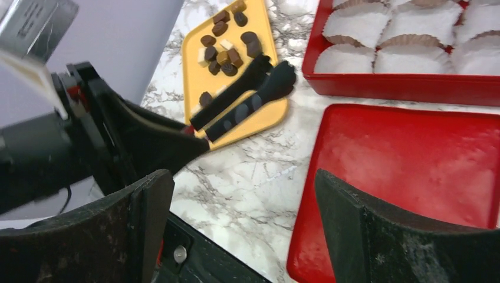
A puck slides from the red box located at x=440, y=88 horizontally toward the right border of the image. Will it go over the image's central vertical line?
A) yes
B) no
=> B
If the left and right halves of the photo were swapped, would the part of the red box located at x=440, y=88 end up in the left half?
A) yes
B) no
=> A
